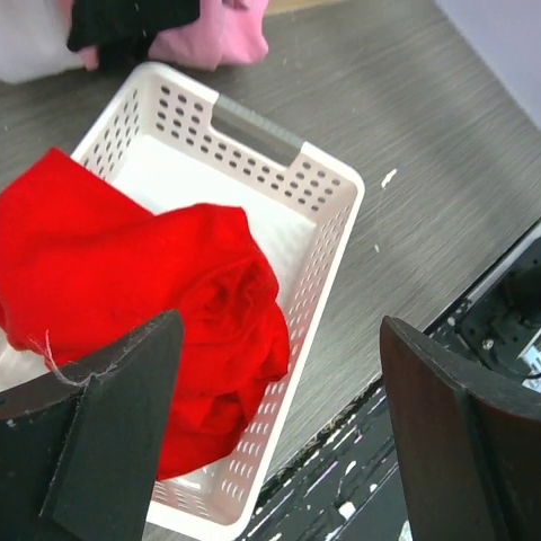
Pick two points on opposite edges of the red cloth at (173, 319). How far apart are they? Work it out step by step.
Physical size ≈ 22.0 cm
Edge pixels: (18, 178), (260, 399)
Size in pixels = sqrt((260 - 18)^2 + (399 - 178)^2) = 328 px
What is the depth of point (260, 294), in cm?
29.1
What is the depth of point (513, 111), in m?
0.615
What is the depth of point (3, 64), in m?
0.314
